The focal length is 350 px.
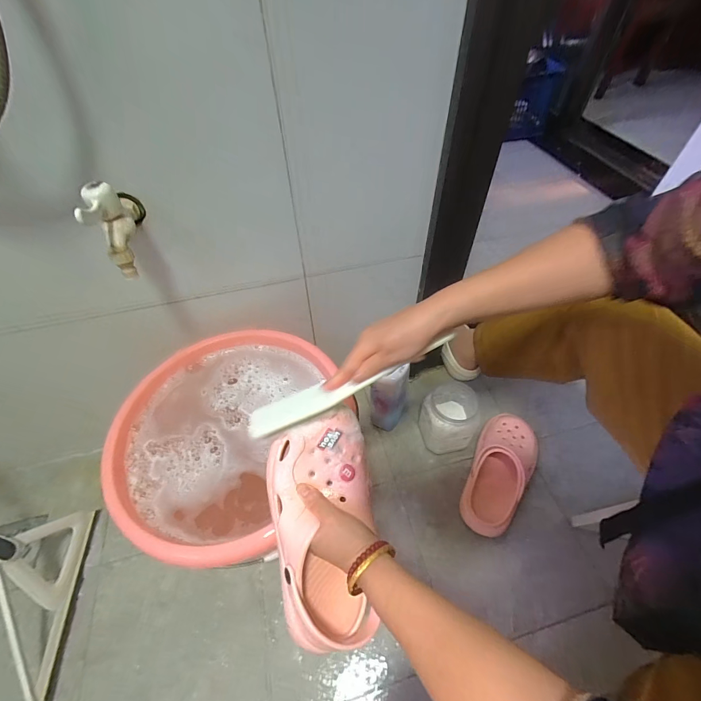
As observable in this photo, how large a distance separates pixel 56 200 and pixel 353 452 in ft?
1.52

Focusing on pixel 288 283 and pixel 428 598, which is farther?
pixel 288 283

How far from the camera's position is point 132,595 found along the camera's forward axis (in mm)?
651

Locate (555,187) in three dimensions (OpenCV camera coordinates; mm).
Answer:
(926, -736, 1584)

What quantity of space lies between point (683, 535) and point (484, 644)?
0.917 feet

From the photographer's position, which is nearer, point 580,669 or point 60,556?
point 580,669

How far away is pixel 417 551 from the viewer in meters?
0.68

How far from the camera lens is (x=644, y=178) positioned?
1615 millimetres

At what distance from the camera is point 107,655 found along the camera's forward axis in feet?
1.99

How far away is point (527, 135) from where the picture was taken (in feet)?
6.22

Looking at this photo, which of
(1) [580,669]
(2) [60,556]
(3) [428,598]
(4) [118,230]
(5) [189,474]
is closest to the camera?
(3) [428,598]

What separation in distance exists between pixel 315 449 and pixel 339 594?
0.16 meters

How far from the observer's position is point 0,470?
820 mm

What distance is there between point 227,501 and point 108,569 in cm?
43.7

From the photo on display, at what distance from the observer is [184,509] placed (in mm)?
460

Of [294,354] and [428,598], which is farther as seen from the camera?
[294,354]

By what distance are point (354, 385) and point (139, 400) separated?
385mm

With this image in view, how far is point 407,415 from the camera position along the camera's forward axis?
2.809 feet

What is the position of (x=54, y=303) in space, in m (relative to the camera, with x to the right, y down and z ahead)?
(-0.441, -0.071, 0.521)

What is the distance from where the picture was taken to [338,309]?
667 millimetres

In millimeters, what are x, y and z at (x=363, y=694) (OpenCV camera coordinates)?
(21, 549, 560)

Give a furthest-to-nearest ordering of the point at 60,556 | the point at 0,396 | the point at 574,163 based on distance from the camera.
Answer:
the point at 574,163
the point at 60,556
the point at 0,396

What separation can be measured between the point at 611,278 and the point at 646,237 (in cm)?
4.1
